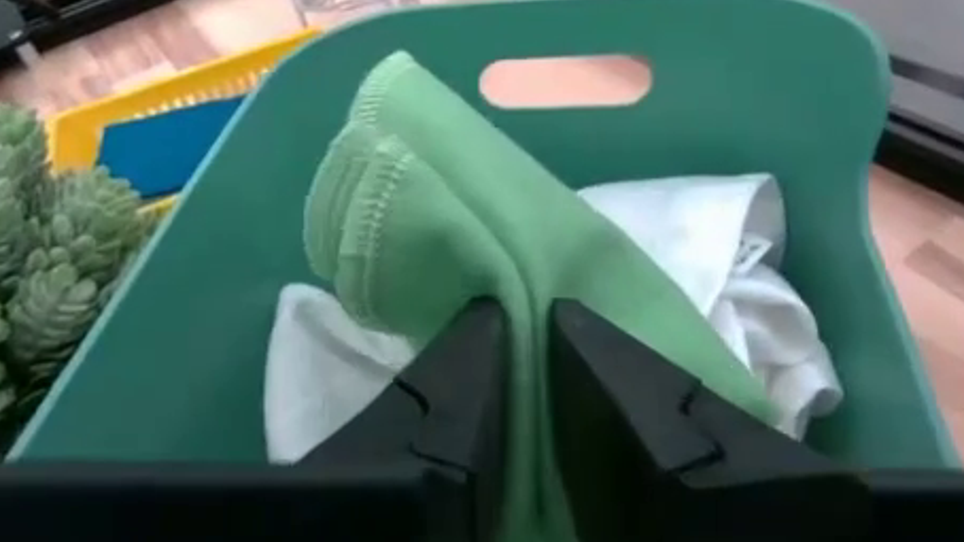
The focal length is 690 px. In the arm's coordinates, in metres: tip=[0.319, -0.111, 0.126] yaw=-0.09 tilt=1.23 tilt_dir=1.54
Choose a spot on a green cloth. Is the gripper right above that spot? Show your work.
Green cloth: at (444, 222)
Spot straight below the gripper: (528, 326)
Offset right in the image ~ -0.010 m
Offset up in the image ~ 0.005 m
Image right, in the arm's axes = (cos(yaw), sin(yaw)) = (cos(-0.09), sin(-0.09)) = (0.996, -0.090)
Image up, in the arm's axes = (-sin(yaw), cos(yaw)) = (0.090, 0.996)
Move = offset right * image right + offset up * image up = -0.010 * (0.996, -0.090) + 0.005 * (0.090, 0.996) = (-0.010, 0.006) m
Goal = tip + move = (0.319, -0.111) + (-0.010, 0.006) = (0.309, -0.105) m
Length of the move = sqrt((-0.010)**2 + 0.006**2) = 0.012 m
Lined up (within 0.02 m)? 0.012 < 0.02, so yes
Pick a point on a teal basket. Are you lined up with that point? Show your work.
Teal basket: at (769, 94)
Spot straight below the gripper: (528, 326)
Offset right in the image ~ 0.081 m
Offset up in the image ~ 0.121 m
Image right, in the arm's axes = (cos(yaw), sin(yaw)) = (cos(-0.09), sin(-0.09)) = (0.996, -0.090)
Image up, in the arm's axes = (-sin(yaw), cos(yaw)) = (0.090, 0.996)
Move = offset right * image right + offset up * image up = 0.081 * (0.996, -0.090) + 0.121 * (0.090, 0.996) = (0.092, 0.113) m
Goal = tip + move = (0.319, -0.111) + (0.092, 0.113) = (0.411, 0.002) m
Length of the move = sqrt(0.092**2 + 0.113**2) = 0.146 m
Lined up (within 0.02 m)? 0.146 >= 0.02, so no
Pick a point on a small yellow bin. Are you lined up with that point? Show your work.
Small yellow bin: at (228, 77)
Spot straight below the gripper: (528, 326)
Offset right in the image ~ -0.152 m
Offset up in the image ~ 0.260 m
Image right, in the arm's axes = (cos(yaw), sin(yaw)) = (cos(-0.09), sin(-0.09)) = (0.996, -0.090)
Image up, in the arm's axes = (-sin(yaw), cos(yaw)) = (0.090, 0.996)
Move = offset right * image right + offset up * image up = -0.152 * (0.996, -0.090) + 0.260 * (0.090, 0.996) = (-0.128, 0.273) m
Goal = tip + move = (0.319, -0.111) + (-0.128, 0.273) = (0.191, 0.162) m
Length of the move = sqrt((-0.128)**2 + 0.273**2) = 0.302 m
Lined up (within 0.02 m)? 0.302 >= 0.02, so no
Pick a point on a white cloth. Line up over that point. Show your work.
White cloth: at (703, 224)
Spot straight below the gripper: (528, 326)
Offset right in the image ~ 0.050 m
Offset up in the image ~ 0.077 m
Image right, in the arm's axes = (cos(yaw), sin(yaw)) = (cos(-0.09), sin(-0.09)) = (0.996, -0.090)
Image up, in the arm's axes = (-sin(yaw), cos(yaw)) = (0.090, 0.996)
Move = offset right * image right + offset up * image up = 0.050 * (0.996, -0.090) + 0.077 * (0.090, 0.996) = (0.057, 0.072) m
Goal = tip + move = (0.319, -0.111) + (0.057, 0.072) = (0.376, -0.039) m
Length of the move = sqrt(0.057**2 + 0.072**2) = 0.092 m
Lined up already (within 0.02 m)? 0.092 >= 0.02, so no
